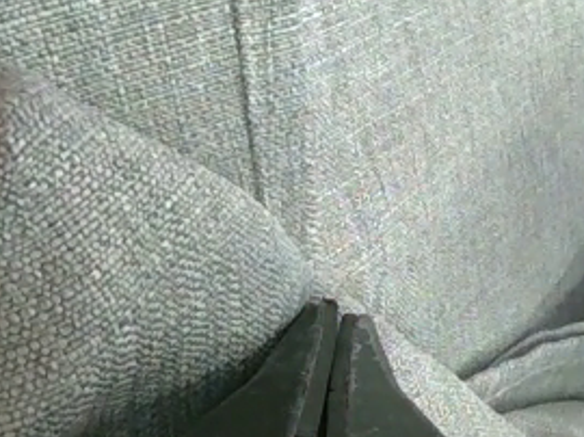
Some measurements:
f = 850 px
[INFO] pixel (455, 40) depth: 19.5 centimeters
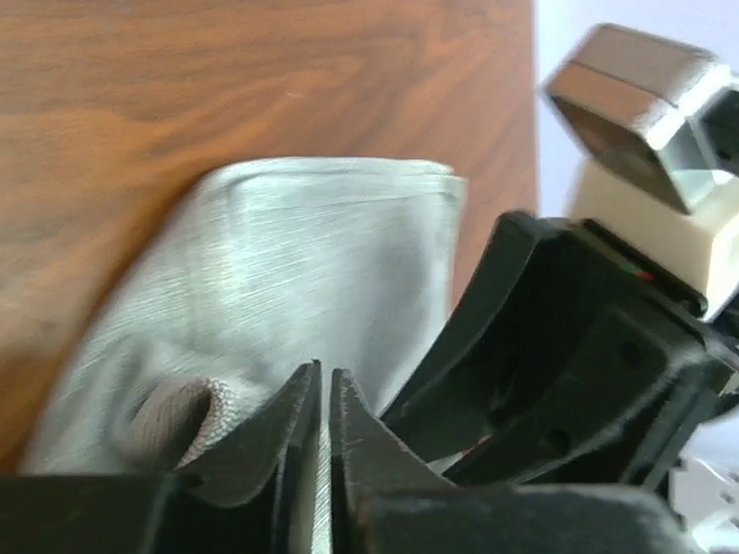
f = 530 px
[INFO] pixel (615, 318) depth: 13.9 centimeters
